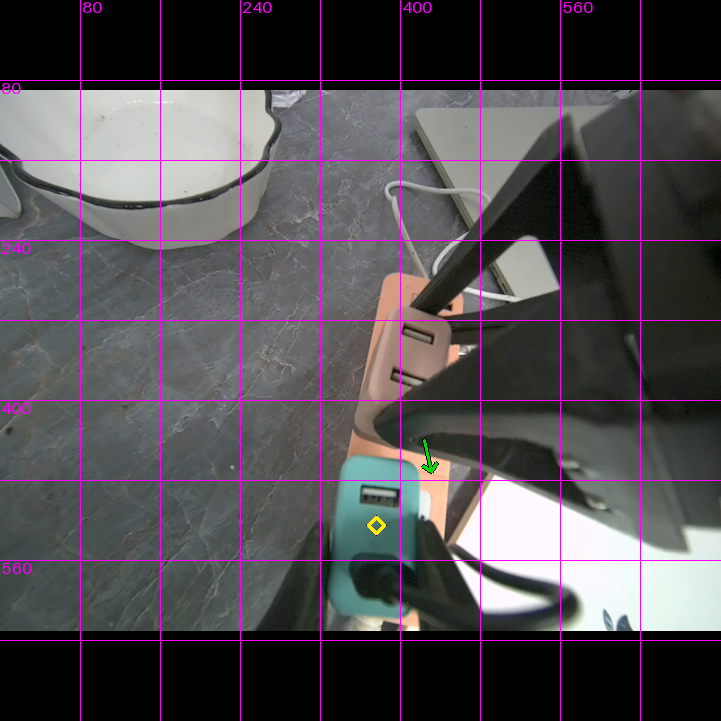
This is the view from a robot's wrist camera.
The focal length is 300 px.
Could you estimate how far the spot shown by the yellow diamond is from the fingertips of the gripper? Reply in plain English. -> roughly 9 mm
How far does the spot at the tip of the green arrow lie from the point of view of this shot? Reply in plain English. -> It's 140 mm away.
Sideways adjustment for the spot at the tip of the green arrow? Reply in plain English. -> Close to 28 mm right.
